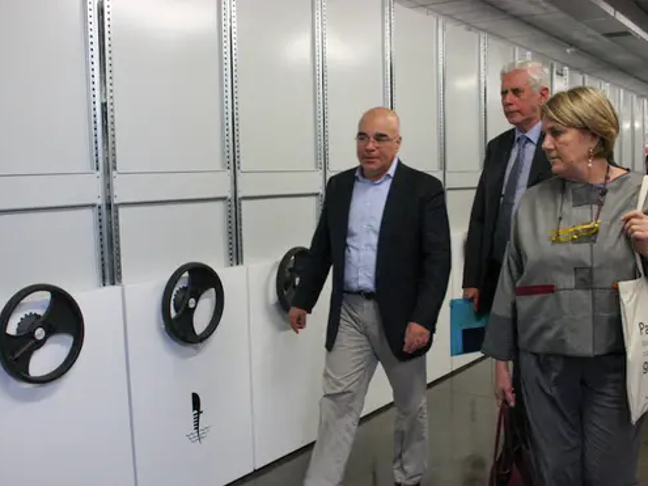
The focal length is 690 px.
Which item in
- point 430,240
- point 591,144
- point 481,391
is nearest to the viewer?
point 591,144

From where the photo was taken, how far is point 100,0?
9.13 feet

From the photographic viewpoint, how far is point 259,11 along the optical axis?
3523 millimetres

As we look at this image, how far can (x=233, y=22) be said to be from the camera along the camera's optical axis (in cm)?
336

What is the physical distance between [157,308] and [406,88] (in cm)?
254

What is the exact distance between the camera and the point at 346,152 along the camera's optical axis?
4231 mm

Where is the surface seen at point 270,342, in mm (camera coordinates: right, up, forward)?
(-277, -512, 3565)

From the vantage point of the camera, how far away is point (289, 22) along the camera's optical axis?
3.72 meters

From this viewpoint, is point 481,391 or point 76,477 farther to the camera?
point 481,391

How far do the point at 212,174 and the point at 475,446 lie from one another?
2.05m

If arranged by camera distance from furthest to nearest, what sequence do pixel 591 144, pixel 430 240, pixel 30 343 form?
pixel 430 240 > pixel 30 343 > pixel 591 144

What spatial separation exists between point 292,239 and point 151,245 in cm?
100

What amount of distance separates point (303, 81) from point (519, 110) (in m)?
1.48

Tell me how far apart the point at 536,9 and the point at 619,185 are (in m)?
5.57

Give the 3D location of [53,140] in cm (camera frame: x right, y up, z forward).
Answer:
(-105, 40, 267)

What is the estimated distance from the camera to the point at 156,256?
3096 mm

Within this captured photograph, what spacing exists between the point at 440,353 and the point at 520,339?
10.3 feet

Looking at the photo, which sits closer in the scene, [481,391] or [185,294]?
[185,294]

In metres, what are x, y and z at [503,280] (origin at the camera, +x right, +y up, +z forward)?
(0.54, -0.11, 2.11)

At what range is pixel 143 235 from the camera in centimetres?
302

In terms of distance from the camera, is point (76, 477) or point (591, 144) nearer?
point (591, 144)

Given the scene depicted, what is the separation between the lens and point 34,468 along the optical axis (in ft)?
8.26

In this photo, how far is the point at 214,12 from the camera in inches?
129
